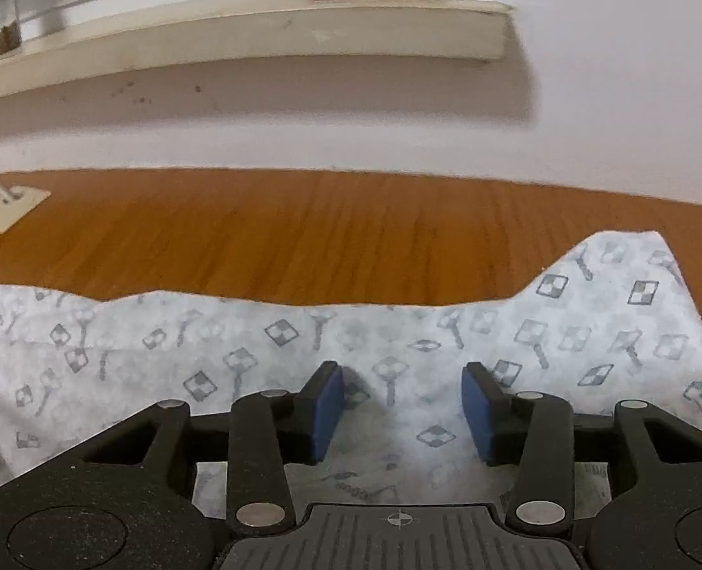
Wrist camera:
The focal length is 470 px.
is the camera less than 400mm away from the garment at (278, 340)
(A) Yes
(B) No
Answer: A
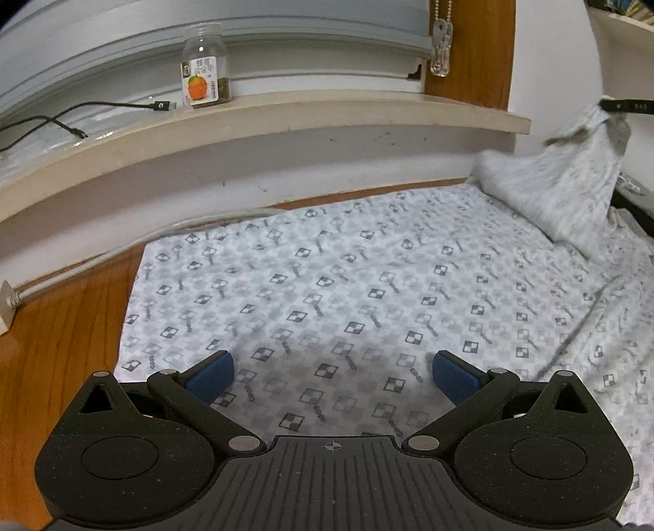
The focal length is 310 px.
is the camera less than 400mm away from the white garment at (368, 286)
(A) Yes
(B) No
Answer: A
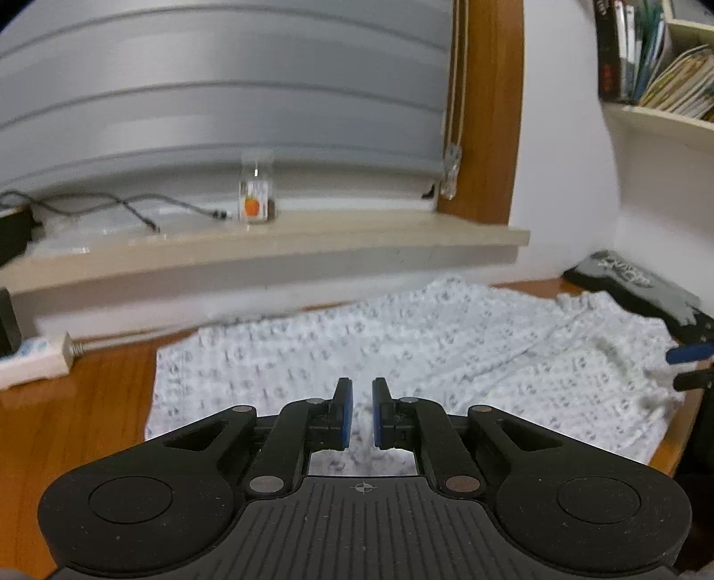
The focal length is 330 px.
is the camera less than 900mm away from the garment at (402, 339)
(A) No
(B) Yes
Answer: B
